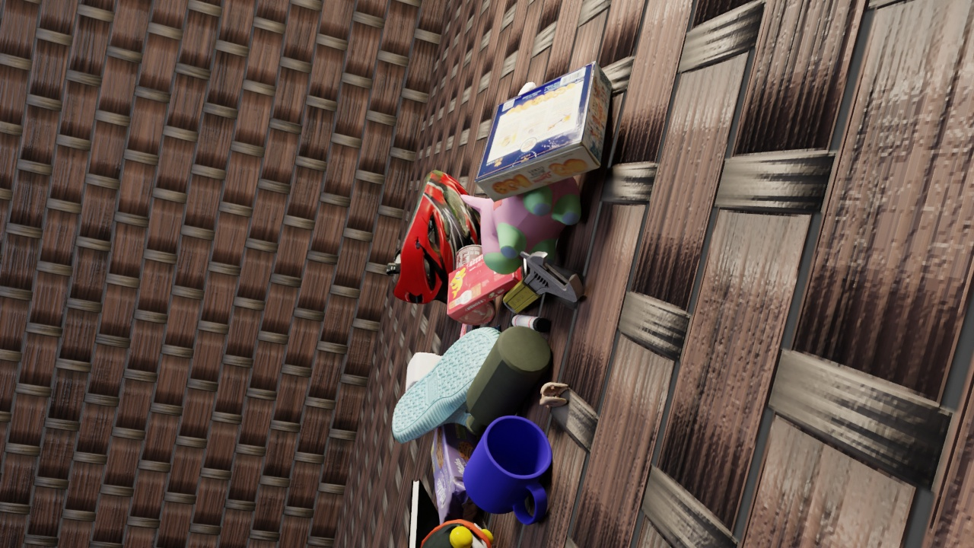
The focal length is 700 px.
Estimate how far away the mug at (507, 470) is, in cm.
79.0
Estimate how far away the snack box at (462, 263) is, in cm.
117.3
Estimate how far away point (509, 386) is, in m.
0.869
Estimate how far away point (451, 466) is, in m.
1.036
